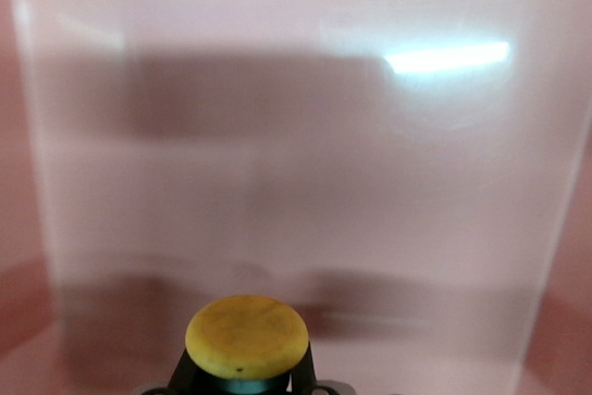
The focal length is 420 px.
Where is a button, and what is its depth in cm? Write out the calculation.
Position in the image: (246, 335)
Edges: (185, 338), (308, 338)
Apparent span = 308 − 185 = 123 px
Physical span ≈ 3.9 cm
Depth = focal length × physical span / apparent span = 420 × 3.9 / 123 = 13.3 cm
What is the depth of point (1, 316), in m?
0.182
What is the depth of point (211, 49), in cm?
15.9
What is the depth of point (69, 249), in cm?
19.7
